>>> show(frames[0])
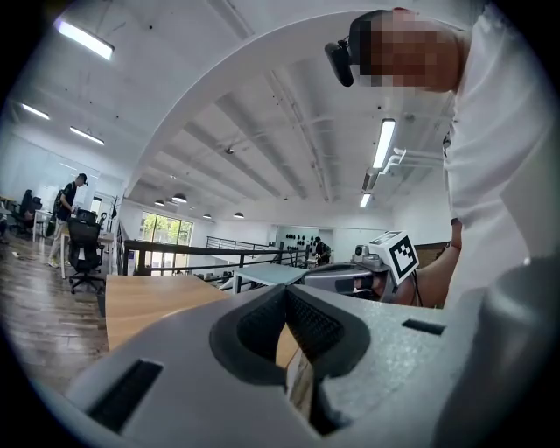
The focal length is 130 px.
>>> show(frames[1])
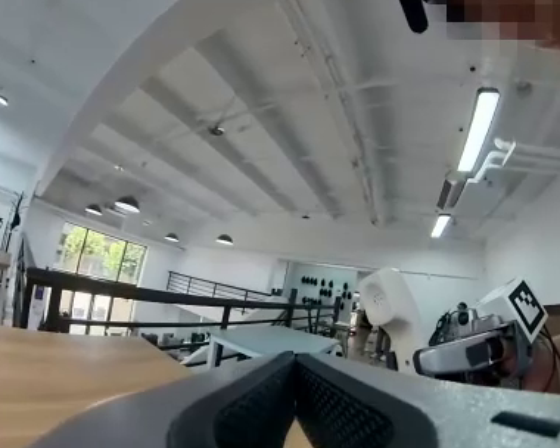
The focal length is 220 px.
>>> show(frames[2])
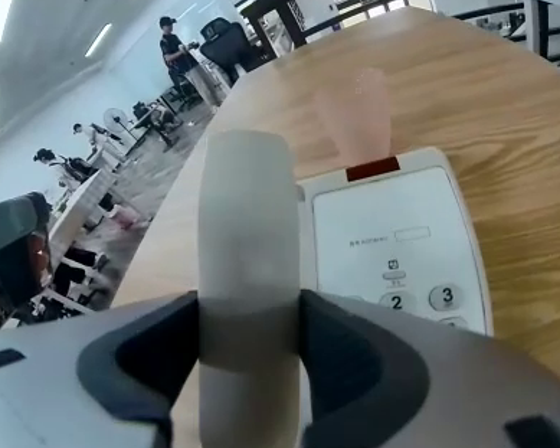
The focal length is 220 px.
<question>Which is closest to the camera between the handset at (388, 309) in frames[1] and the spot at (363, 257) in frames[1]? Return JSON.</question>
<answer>{"estimate": "handset at (388, 309) in frames[1]"}</answer>
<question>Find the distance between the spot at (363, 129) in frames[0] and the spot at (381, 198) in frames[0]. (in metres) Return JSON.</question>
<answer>{"estimate_m": 3.38}</answer>
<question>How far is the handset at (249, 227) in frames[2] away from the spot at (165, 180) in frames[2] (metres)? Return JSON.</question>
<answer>{"estimate_m": 3.05}</answer>
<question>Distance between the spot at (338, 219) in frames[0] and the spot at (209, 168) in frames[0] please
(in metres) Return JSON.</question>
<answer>{"estimate_m": 5.82}</answer>
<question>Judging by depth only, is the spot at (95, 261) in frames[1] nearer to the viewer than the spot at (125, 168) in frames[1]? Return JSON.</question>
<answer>{"estimate": false}</answer>
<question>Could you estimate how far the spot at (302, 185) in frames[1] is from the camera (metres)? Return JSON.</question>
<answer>{"estimate_m": 5.31}</answer>
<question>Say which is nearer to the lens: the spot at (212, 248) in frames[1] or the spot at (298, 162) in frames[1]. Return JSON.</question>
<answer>{"estimate": "spot at (298, 162) in frames[1]"}</answer>
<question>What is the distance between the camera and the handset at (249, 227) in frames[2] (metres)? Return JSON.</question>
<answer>{"estimate_m": 0.09}</answer>
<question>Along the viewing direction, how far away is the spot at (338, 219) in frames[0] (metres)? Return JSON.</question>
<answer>{"estimate_m": 5.64}</answer>
